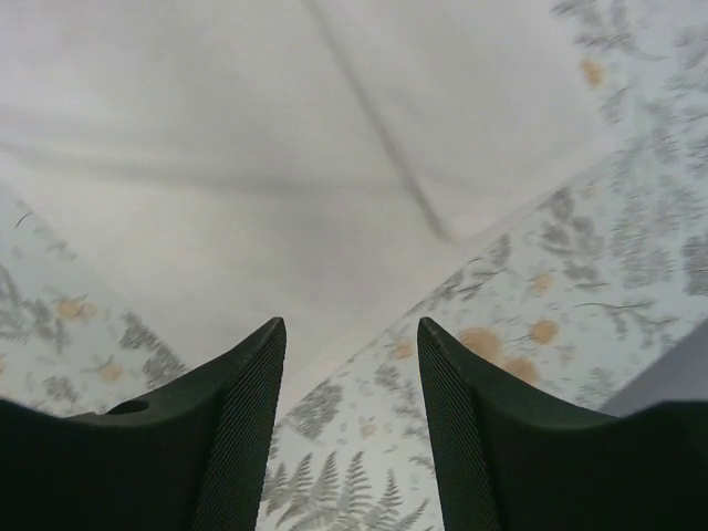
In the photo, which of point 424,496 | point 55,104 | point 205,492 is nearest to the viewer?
point 205,492

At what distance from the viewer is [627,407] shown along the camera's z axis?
1.133 ft

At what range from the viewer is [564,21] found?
0.265 meters

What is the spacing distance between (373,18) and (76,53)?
166 millimetres

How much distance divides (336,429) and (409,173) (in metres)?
0.188

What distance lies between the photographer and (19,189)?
9.72 inches

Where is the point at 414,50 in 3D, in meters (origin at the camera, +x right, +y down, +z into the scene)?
(0.036, -0.131, 0.258)

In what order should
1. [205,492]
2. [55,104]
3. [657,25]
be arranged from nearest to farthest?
1. [205,492]
2. [55,104]
3. [657,25]

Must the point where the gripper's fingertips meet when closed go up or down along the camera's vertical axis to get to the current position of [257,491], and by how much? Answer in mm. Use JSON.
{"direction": "down", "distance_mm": 35}

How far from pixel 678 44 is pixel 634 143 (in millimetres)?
65

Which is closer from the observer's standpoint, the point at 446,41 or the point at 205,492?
the point at 205,492

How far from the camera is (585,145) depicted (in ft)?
0.941

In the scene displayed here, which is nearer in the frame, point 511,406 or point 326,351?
point 511,406

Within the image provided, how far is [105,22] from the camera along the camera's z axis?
0.233 metres

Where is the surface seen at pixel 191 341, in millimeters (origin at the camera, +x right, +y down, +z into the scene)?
(-106, 46, 283)

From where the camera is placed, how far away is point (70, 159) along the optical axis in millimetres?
247

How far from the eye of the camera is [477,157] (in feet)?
0.915

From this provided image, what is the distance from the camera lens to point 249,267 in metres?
0.277

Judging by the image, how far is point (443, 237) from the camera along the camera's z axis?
28.9 centimetres

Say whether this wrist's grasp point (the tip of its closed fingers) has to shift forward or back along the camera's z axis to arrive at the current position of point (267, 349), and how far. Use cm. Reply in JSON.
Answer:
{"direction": "back", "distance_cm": 3.5}

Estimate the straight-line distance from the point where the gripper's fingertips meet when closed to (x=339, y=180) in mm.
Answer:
143

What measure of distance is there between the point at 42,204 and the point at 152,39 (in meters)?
0.114

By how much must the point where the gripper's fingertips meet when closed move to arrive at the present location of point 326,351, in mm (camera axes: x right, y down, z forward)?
(-17, 36, 149)

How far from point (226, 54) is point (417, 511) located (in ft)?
1.153

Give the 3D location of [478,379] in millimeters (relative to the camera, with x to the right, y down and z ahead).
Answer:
(26, 23, 91)

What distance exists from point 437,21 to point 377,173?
0.095m
